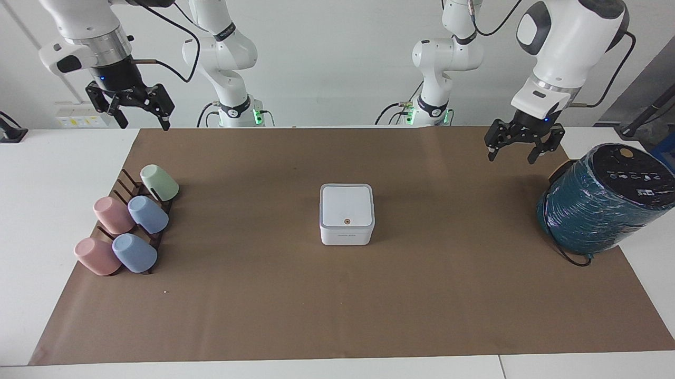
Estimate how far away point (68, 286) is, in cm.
86.3
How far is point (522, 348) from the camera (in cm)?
80.1
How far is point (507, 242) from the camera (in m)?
0.971
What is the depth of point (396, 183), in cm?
109.5
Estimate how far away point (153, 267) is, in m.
0.895
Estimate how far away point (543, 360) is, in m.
0.789
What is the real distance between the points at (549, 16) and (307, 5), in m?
1.185
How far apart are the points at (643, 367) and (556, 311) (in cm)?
20.8
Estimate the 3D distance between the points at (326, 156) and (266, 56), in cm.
83.8
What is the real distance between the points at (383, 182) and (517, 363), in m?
0.614
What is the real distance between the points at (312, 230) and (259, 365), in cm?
38.1
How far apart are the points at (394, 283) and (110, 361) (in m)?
0.725
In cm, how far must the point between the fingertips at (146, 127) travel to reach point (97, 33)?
21.9
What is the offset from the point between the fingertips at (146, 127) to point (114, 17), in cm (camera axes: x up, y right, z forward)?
14.6, 4.9, -17.0
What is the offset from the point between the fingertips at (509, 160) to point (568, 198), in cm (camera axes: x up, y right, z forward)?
-9.2, 22.8, 12.6
